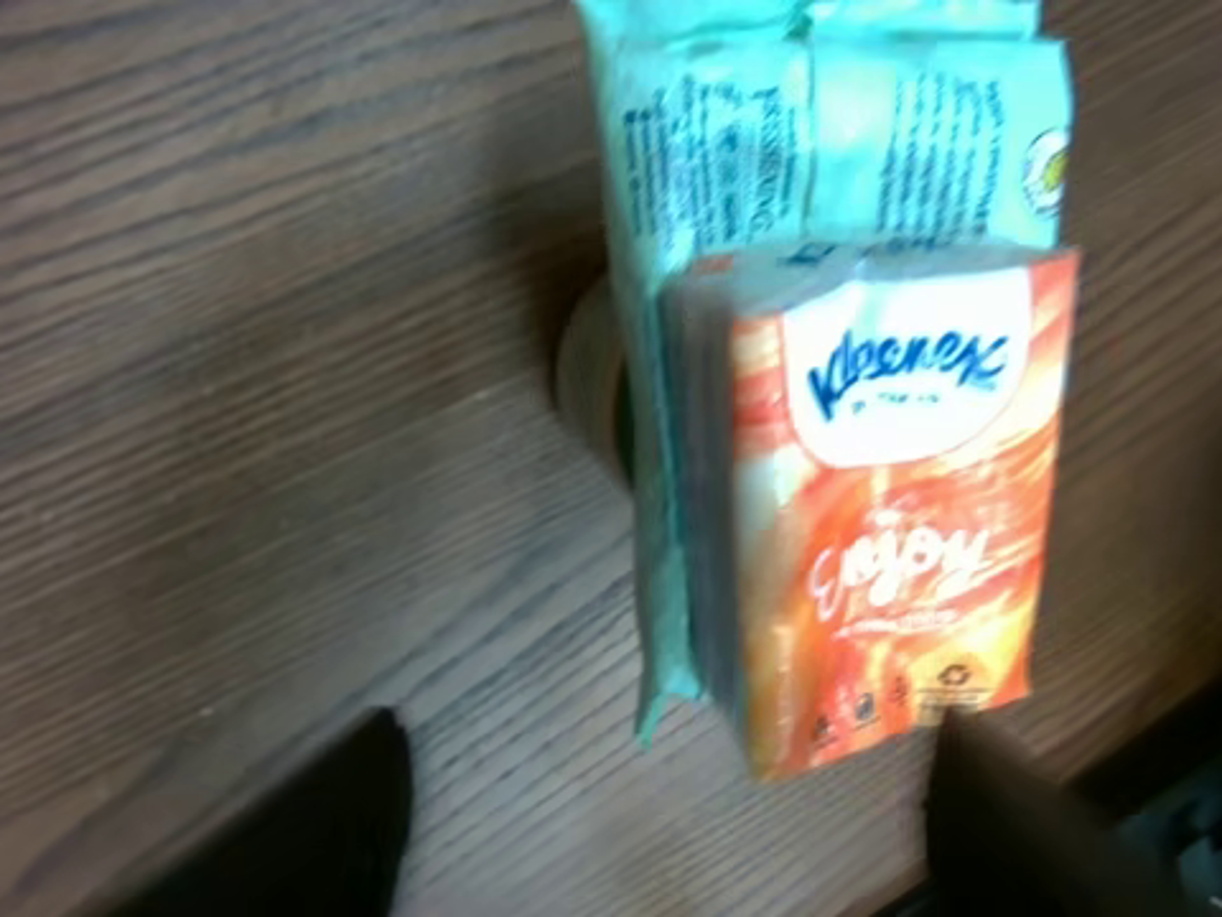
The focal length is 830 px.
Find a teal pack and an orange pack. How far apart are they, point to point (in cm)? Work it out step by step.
Teal pack: pixel (823, 118), depth ≈ 11.6 cm
Orange pack: pixel (869, 360), depth ≈ 10.3 cm
Gap in the image plane ≈ 3.6 cm
Depth gap = 11.6 − 10.3 = 1.3 cm
Distance = √(gap in the image plane² + depth gap²) = √(3.6² + 1.3²) = 3.8 cm
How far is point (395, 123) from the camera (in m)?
0.198
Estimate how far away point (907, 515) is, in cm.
11.4
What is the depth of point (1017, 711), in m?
0.316
